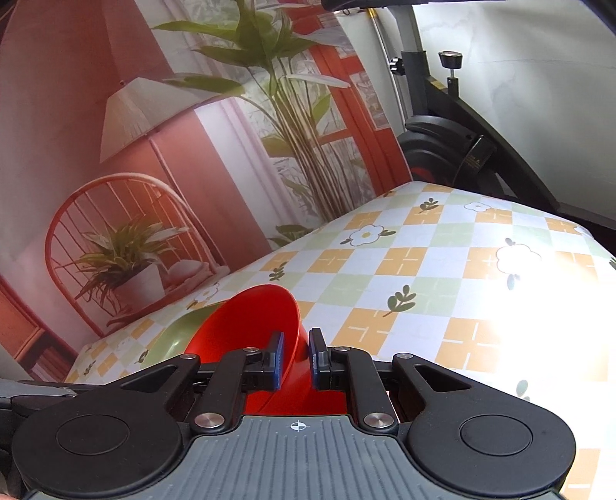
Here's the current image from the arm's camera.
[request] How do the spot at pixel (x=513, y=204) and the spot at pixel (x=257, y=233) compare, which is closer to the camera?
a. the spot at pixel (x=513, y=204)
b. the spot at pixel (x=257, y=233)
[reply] a
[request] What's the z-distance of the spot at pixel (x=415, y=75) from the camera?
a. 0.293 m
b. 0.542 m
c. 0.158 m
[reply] b
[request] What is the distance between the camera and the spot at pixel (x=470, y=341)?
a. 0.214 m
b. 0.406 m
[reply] a
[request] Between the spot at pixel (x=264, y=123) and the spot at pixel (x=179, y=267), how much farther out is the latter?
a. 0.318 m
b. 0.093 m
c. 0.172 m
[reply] b
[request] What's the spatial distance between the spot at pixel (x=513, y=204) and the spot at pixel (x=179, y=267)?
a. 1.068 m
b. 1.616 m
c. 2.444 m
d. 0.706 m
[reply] d
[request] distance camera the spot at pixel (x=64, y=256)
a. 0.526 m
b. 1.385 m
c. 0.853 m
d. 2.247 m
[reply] a
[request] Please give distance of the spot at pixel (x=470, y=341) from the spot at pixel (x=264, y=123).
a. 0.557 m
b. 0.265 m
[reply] a
